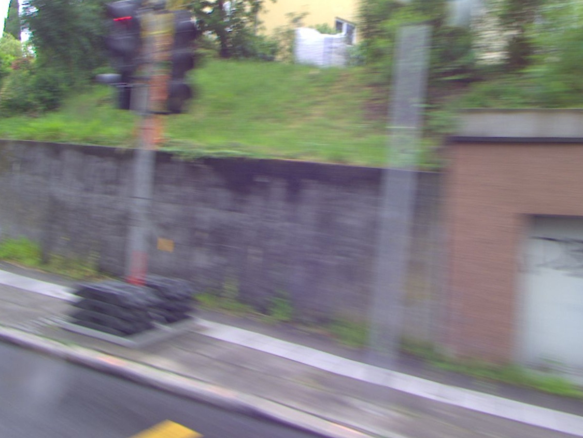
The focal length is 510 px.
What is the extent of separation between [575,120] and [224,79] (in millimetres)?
6844

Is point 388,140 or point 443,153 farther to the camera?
point 388,140

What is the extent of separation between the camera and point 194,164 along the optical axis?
7.15m

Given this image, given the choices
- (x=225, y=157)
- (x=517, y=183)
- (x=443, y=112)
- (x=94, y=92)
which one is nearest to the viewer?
(x=517, y=183)

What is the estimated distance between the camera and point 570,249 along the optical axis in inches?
211

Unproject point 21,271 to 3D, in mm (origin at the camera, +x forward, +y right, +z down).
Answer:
(7879, -3965, 734)

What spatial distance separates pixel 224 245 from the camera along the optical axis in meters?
6.82

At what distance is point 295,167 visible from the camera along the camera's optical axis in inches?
254

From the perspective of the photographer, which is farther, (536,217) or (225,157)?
(225,157)

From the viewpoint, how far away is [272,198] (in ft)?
21.5

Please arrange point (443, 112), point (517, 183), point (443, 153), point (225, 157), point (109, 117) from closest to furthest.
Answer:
point (517, 183), point (443, 153), point (225, 157), point (443, 112), point (109, 117)

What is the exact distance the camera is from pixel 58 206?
832 centimetres

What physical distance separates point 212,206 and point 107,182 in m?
1.95

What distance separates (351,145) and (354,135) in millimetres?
855

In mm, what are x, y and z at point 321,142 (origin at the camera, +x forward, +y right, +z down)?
(7432, 442, -1068)

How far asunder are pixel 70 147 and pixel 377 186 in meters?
5.05

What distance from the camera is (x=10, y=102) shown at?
1244 cm

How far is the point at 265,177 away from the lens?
6.61m

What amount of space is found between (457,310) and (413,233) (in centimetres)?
95

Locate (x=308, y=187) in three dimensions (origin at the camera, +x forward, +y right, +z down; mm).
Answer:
(6381, 218, -375)

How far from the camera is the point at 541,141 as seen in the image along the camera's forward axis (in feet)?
16.9

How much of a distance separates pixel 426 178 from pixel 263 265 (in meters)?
2.31

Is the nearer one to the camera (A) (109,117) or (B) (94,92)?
(A) (109,117)
